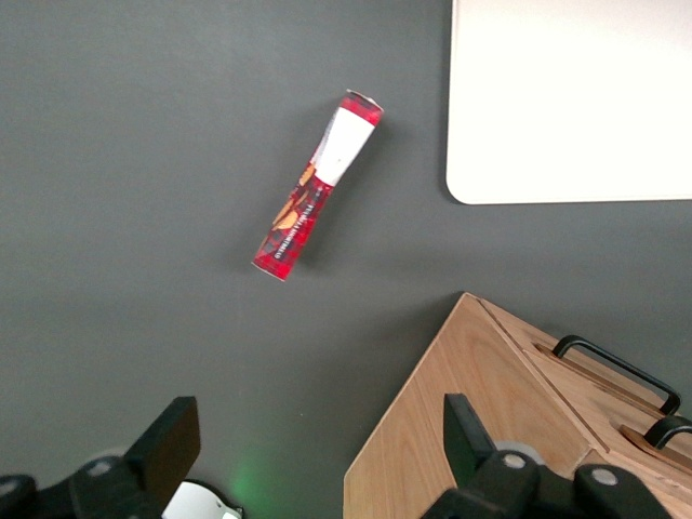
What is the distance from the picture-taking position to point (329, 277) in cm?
57.0

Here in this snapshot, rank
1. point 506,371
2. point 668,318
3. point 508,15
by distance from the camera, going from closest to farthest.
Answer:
1. point 506,371
2. point 508,15
3. point 668,318

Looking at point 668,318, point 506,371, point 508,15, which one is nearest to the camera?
point 506,371

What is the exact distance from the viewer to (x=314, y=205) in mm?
434

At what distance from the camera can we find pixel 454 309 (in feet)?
1.89

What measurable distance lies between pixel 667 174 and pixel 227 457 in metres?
0.74

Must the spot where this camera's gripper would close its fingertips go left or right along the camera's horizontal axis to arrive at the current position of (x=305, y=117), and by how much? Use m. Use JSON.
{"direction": "left", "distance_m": 0.041}

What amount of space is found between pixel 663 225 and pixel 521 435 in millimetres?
392

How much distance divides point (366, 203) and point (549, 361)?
28.1 cm

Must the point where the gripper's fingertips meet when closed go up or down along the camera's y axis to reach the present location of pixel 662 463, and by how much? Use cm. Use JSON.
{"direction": "down", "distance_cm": 9.5}

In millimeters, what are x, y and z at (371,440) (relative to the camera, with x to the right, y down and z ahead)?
(33, 263, 627)

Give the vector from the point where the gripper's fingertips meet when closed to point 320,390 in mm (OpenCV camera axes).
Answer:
(-30, 134, 458)

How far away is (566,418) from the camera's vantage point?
0.31 meters

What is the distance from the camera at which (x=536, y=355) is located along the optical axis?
435 mm

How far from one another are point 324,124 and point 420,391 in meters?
0.36

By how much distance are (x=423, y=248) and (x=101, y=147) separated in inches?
16.84

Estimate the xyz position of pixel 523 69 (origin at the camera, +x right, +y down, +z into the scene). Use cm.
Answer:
(20.7, -23.2, 49.4)

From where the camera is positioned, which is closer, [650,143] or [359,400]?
[650,143]

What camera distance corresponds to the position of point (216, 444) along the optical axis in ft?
2.13

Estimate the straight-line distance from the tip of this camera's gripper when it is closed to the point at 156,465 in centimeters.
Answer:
6.3

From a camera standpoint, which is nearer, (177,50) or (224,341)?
(177,50)

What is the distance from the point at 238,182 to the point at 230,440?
39.6cm

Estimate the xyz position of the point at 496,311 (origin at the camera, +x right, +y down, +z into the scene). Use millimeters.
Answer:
(191, 60, 541)

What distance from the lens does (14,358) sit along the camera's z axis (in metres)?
0.60

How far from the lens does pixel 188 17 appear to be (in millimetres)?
478

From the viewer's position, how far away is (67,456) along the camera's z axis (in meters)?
0.65
